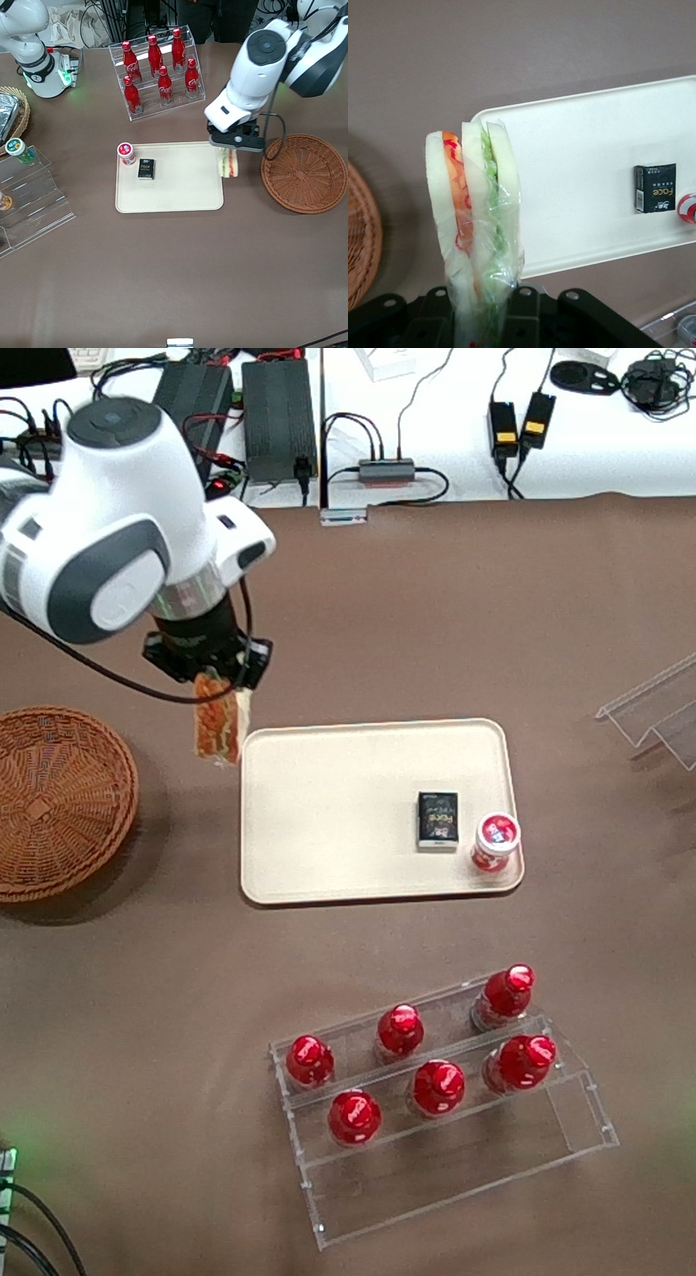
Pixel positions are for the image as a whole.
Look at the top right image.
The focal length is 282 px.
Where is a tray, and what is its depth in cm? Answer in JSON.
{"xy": [589, 174], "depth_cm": 43.8}
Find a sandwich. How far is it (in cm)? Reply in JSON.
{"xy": [473, 217], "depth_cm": 12.1}
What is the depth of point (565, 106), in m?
0.420
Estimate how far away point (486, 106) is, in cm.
41.3
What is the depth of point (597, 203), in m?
0.445
